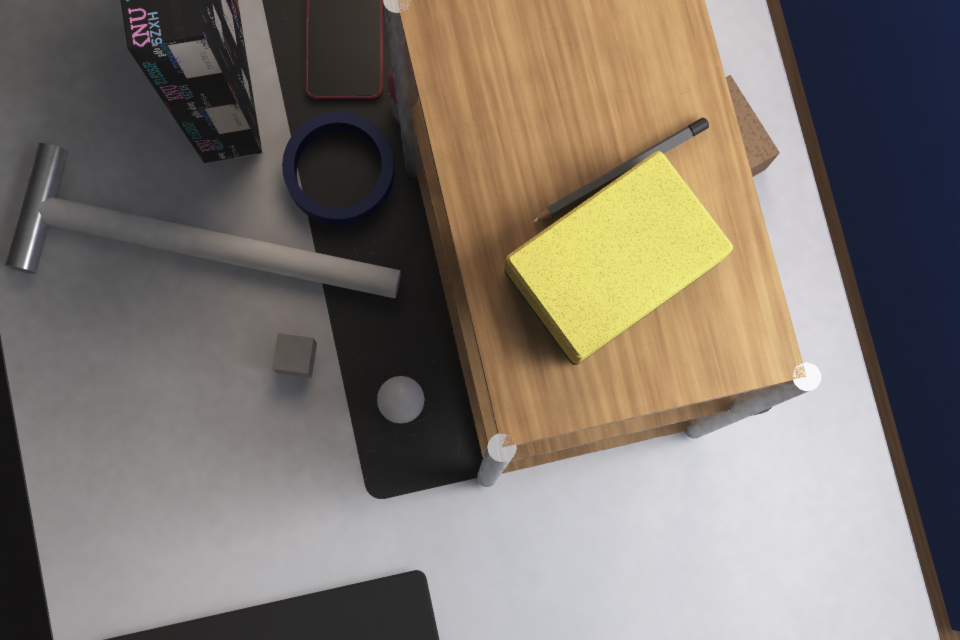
Which is closest to the camera between the pencil located at (x=622, y=169) and the ball located at (x=400, y=399)? Tell me briefly.
That's the pencil.
Which of the hammer located at (x=169, y=236) and pixel (x=822, y=192) is the camera farther from? Tell me briefly.
It's pixel (x=822, y=192).
In this picture, how far from the camera is pixel (x=415, y=110)? Report lengths in centimetres. Tell me briefly.
100.8 cm from the camera.
